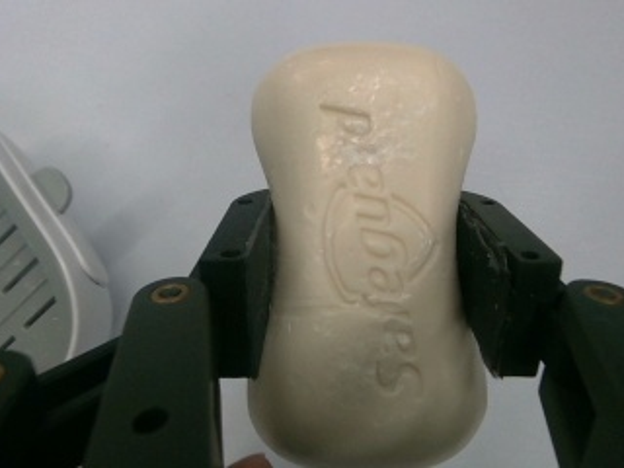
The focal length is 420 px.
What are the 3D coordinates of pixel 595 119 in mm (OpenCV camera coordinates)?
(145, -58, 207)

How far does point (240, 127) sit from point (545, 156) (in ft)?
0.498

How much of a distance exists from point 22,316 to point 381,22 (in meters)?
0.211

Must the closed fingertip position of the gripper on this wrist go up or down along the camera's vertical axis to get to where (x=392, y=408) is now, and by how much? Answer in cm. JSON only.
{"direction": "down", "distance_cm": 3.5}

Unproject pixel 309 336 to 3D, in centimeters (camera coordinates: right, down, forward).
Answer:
(0.0, 1.8, 7.6)

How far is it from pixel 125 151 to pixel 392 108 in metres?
0.174

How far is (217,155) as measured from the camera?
0.210 metres

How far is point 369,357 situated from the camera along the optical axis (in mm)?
74

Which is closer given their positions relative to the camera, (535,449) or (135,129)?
(535,449)

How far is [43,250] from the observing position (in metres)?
0.147

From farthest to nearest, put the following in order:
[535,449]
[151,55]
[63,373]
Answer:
[151,55] → [535,449] → [63,373]

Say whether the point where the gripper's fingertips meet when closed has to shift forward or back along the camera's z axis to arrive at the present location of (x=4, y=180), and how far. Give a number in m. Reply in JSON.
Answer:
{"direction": "forward", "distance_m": 0.043}

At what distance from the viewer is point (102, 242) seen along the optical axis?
8.00 inches

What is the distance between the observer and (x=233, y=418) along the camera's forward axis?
0.603 feet

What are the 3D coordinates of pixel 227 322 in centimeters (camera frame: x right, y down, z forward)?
(-1.5, 1.6, 7.5)

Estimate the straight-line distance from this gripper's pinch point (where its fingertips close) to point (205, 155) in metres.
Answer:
0.125

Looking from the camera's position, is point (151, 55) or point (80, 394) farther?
point (151, 55)

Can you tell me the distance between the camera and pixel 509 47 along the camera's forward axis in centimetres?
21.6

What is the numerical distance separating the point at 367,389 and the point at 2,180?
0.147m

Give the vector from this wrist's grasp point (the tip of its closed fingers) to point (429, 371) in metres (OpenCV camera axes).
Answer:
(0.010, 0.029, -0.033)

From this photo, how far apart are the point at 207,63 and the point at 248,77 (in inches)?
0.89

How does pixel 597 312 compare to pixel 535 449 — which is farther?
pixel 535 449

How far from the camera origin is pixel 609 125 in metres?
0.206

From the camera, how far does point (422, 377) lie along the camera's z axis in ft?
0.243

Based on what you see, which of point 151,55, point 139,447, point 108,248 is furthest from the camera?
point 151,55

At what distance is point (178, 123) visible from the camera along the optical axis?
0.703 ft

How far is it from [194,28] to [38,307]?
6.10 inches
